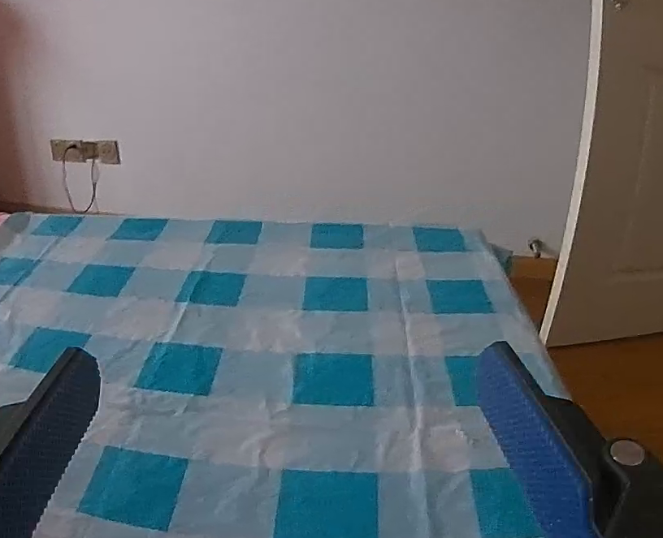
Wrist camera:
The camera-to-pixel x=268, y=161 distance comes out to 1.59 meters.
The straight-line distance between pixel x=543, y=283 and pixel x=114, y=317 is 1.48 meters.
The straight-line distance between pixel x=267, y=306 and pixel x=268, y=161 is 1.23 meters.
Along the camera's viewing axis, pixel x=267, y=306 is 0.43 meters out.
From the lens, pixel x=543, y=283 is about 1.57 meters away.
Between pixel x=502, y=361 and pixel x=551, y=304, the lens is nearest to pixel x=502, y=361.
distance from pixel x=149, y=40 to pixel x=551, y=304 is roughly 1.46 meters
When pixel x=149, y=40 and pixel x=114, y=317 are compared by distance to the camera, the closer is pixel x=114, y=317.
